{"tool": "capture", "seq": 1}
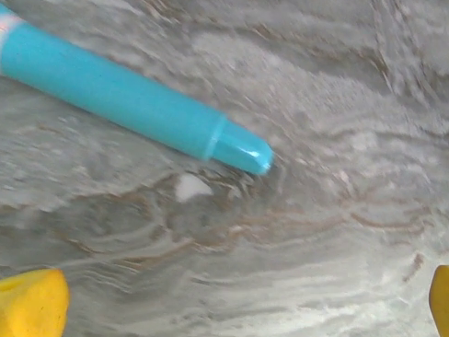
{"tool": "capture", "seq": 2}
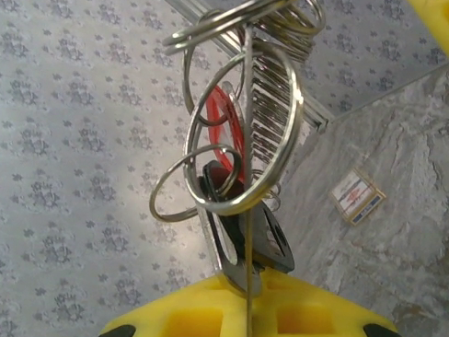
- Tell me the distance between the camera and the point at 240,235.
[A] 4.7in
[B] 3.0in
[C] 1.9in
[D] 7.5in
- B
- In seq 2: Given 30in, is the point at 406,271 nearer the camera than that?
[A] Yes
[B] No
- A
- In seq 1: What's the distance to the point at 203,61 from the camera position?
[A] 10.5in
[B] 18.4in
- A
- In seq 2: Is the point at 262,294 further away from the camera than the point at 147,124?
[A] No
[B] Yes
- A
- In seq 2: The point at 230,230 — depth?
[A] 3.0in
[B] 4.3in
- A
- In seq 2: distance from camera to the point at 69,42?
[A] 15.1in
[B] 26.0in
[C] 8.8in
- B
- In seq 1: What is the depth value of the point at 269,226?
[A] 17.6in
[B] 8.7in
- B
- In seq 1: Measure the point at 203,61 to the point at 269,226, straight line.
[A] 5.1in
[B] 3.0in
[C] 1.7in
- A
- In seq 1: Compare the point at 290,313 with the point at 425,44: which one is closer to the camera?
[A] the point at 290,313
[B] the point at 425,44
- A
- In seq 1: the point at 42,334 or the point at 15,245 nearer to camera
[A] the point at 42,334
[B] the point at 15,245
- A
